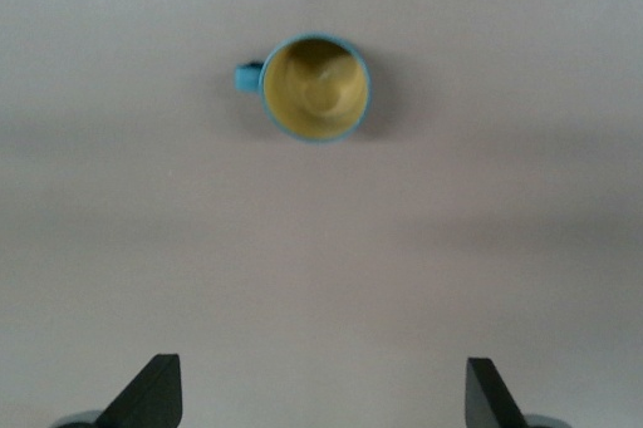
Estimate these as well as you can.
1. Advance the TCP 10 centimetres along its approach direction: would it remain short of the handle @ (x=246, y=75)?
yes
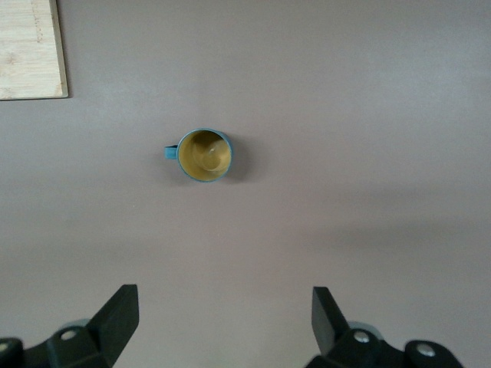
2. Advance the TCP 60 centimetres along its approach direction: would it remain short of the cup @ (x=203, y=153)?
no
